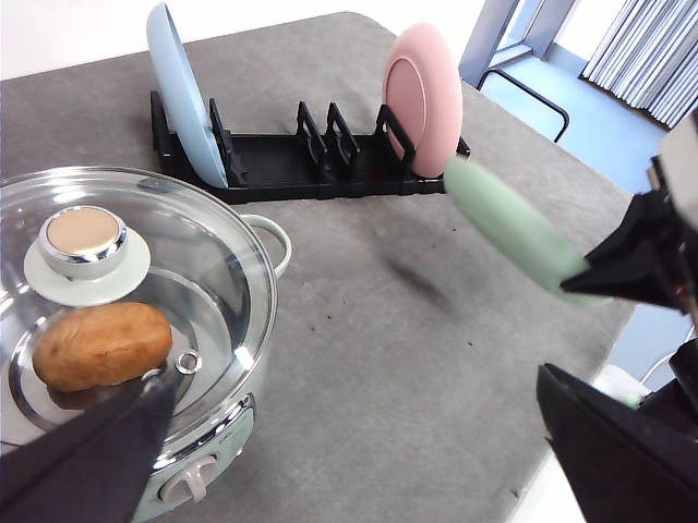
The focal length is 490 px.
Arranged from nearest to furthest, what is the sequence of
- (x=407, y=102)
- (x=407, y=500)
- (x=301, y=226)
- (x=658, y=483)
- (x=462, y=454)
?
(x=658, y=483), (x=407, y=500), (x=462, y=454), (x=301, y=226), (x=407, y=102)

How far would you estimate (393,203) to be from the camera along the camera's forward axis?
706 mm

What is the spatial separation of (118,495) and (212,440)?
251 millimetres

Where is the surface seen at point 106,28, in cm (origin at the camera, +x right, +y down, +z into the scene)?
(-37.8, -34.2, 73.4)

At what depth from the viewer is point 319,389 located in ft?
1.585

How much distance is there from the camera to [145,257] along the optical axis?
32.8 cm

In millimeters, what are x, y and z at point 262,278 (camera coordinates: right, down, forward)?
(-79, 14, 389)

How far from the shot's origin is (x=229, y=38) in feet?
2.937

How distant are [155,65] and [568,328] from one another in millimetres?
557

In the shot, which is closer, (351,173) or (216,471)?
(216,471)

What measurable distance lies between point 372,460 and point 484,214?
0.845ft

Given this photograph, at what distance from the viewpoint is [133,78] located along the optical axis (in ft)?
2.418

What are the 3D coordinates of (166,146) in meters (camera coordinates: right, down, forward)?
(-0.216, -0.125, 0.545)

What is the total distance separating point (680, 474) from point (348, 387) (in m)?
0.435

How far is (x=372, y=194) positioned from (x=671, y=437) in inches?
24.97

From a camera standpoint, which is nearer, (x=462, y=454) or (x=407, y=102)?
(x=462, y=454)

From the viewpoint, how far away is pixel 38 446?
0.252 feet

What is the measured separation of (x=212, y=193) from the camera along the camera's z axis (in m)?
0.588

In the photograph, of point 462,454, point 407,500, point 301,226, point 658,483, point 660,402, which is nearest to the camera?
point 658,483

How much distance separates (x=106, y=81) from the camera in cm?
71.6

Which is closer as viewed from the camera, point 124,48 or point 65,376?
point 65,376

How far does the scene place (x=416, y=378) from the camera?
52.1 cm

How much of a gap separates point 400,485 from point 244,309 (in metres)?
0.211
